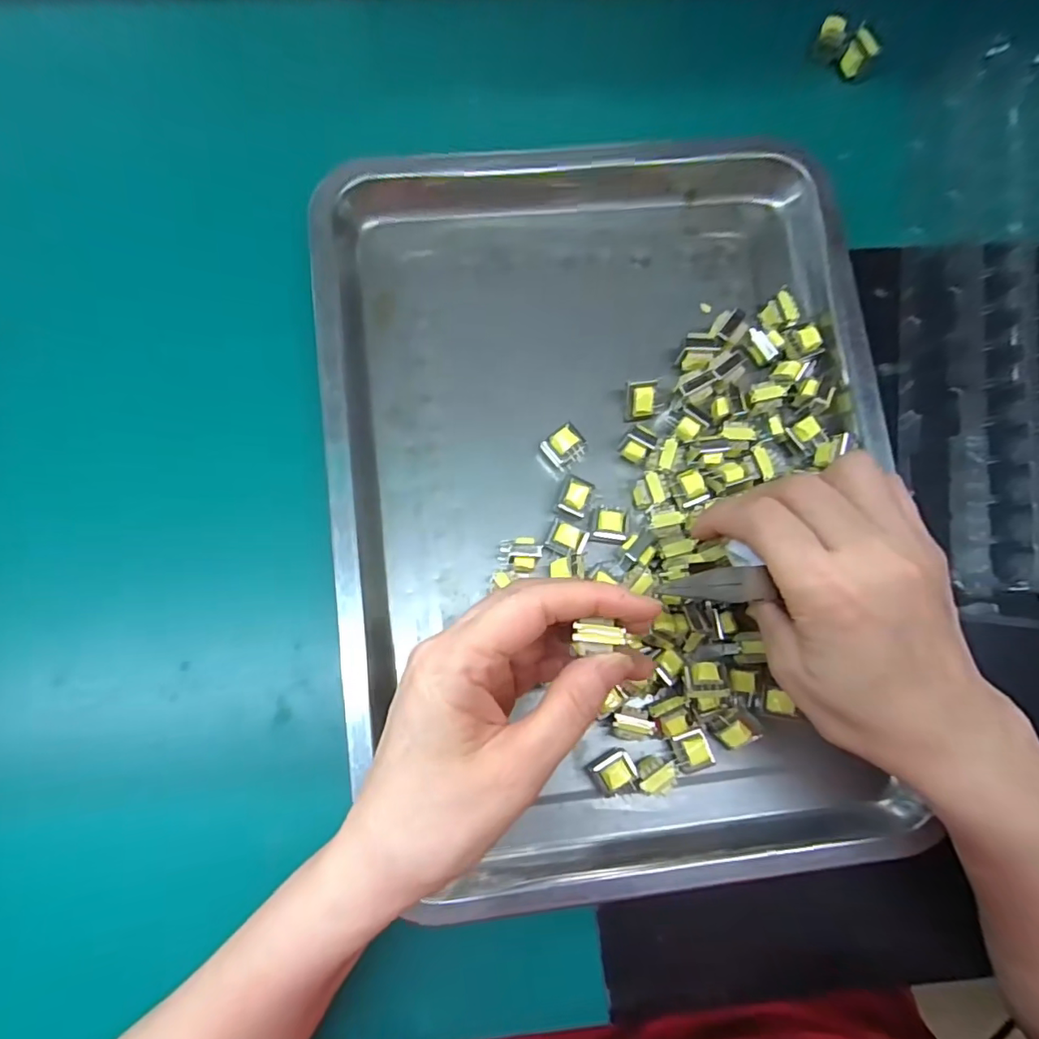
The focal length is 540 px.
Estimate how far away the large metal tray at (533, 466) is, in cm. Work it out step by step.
Edge pixels: (619, 146), (619, 903)
Physical span ≈ 39.5 cm
Apparent span = 903 - 146 = 757 px
Distance from the camera = focal length × physical span / apparent span = 540 × 39.5 / 757 = 28.2 cm
